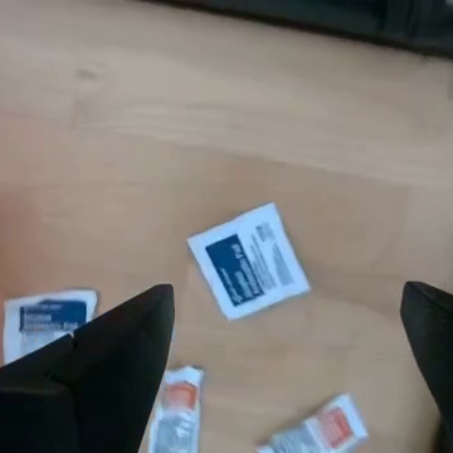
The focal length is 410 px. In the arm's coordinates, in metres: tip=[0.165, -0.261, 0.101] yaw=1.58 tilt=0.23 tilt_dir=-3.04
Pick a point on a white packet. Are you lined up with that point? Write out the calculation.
White packet: pixel (252, 272)
Where the gripper would land: (273, 238)
Error right in the picture ≈ -0.011 m
Error up in the picture ≈ -0.019 m
Picture right, in the arm's axes = (cos(yaw), sin(yaw)) = (cos(1.58), sin(1.58)) = (-0.009, 1.000)
Picture up, in the arm's axes = (-sin(yaw), cos(yaw)) = (-1.000, -0.009)
Move = error right × picture right + error up × picture up = -0.011 × (-0.009, 1.000) + (-0.019) × (-1.000, -0.009) = (0.019, -0.011) m
Goal = tip + move = (0.165, -0.261) + (0.019, -0.011) = (0.184, -0.272) m
Length of the move = √(0.019² + (-0.011)²) = 0.022 m
Lined up (within 0.02 m)? 0.022 ≥ 0.02, so no
